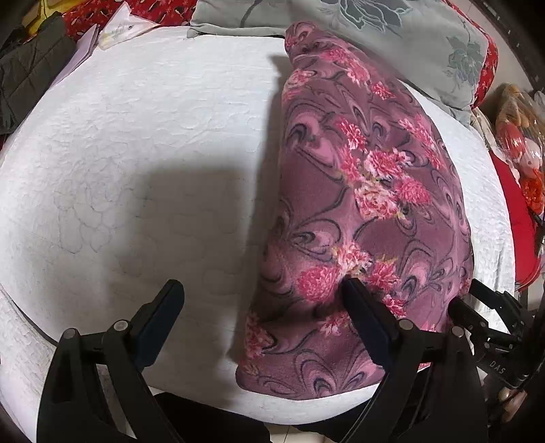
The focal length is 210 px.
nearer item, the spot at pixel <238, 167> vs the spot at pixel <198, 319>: The spot at pixel <198, 319>.
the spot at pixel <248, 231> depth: 4.9 in.
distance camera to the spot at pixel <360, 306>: 3.1 in.
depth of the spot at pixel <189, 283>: 4.3 in.
